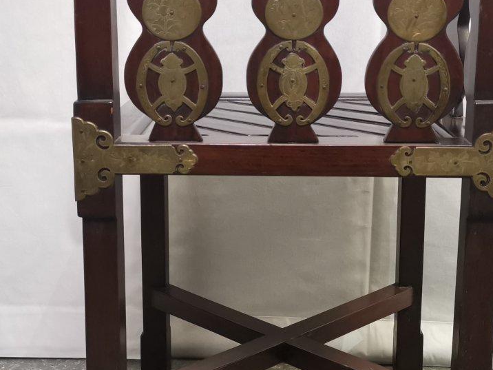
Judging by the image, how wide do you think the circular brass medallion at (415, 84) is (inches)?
I'd say 3.6 inches.

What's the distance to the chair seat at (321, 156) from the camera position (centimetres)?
I'd say 116.0 centimetres.

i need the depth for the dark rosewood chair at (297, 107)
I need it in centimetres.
Maybe 116.2 centimetres.

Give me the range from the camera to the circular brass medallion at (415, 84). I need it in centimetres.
Roughly 115.8 centimetres.

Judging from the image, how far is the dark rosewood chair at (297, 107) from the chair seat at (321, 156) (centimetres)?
Around 6.1 centimetres.

